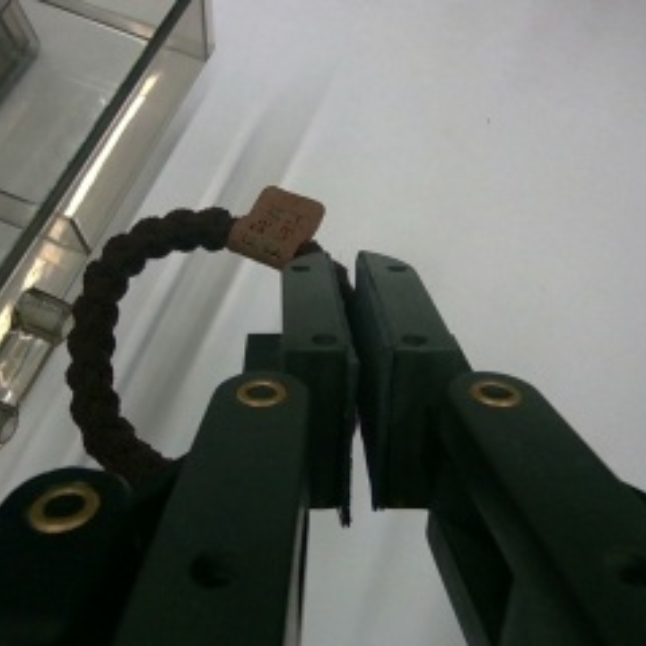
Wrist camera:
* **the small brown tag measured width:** 1 cm
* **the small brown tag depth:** 10 cm
